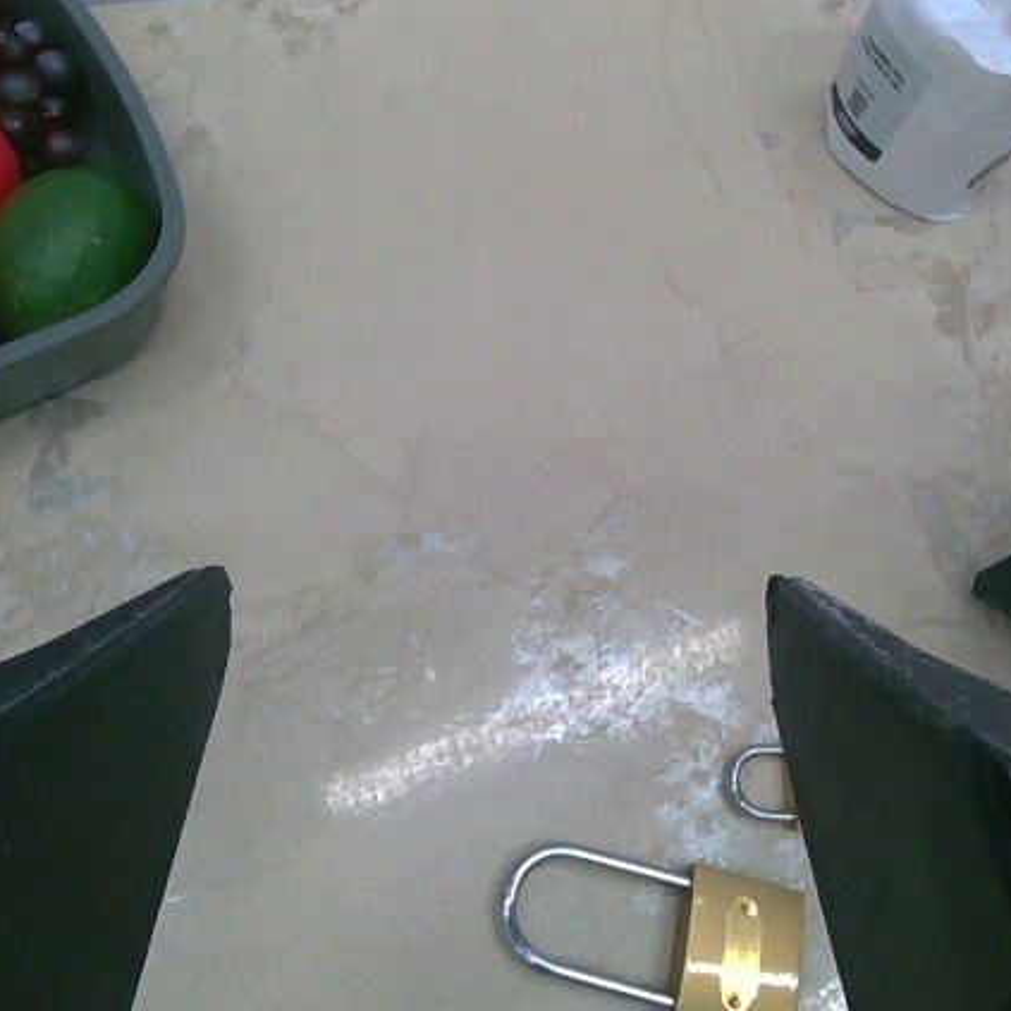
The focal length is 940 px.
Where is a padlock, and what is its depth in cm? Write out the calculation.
Position in the image: (739, 926)
Edges: (504, 909), (801, 955)
Size in pixels = sqrt((801 - 504)^2 + (955 - 909)^2) = 301 px
Real size ≈ 11.2 cm
Depth = focal length * real size / size in pixels = 940 * 11.2 / 301 = 35.0 cm
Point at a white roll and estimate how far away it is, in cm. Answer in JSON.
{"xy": [973, 37], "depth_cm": 46.6}
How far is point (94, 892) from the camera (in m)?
0.103
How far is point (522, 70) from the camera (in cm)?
54.8
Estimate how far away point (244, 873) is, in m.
0.334
